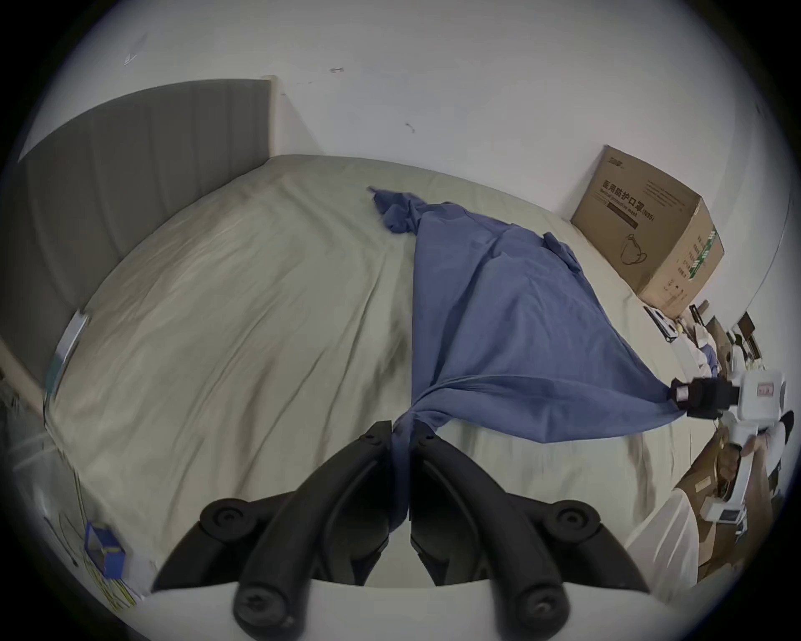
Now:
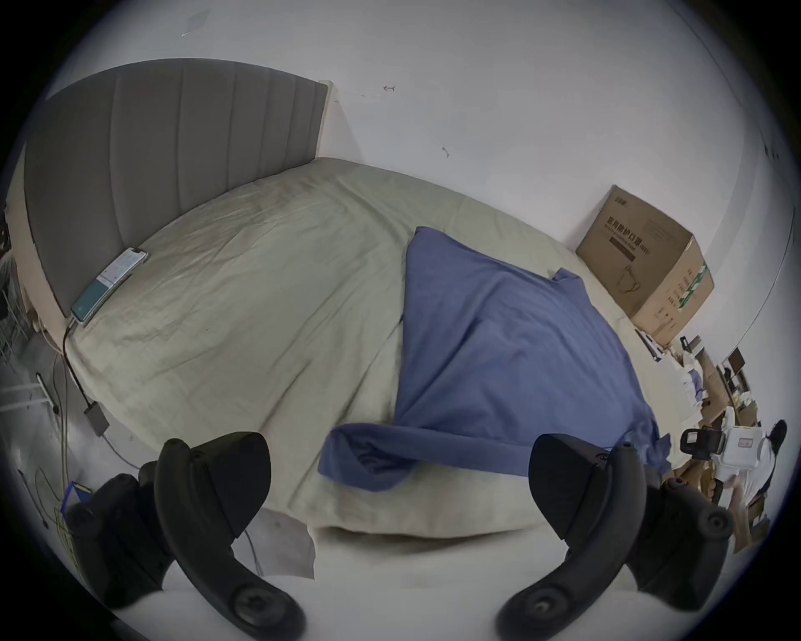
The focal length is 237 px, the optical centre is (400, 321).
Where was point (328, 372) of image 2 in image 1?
[218, 455]
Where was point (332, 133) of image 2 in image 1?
[285, 128]
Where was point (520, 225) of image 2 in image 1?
[504, 198]
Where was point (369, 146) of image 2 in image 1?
[325, 135]
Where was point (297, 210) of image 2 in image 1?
[223, 230]
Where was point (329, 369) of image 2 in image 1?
[219, 451]
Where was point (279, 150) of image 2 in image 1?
[220, 160]
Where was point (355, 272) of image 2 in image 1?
[263, 307]
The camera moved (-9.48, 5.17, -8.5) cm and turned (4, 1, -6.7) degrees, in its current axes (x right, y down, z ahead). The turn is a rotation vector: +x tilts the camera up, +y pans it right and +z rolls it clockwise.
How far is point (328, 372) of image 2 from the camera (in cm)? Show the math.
Same point in image 1: (218, 455)
Lens distortion: too large to triangulate
Depth: about 20.8 cm
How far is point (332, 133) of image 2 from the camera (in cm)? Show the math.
Same point in image 1: (285, 128)
Lens distortion: too large to triangulate
Depth: about 84.6 cm
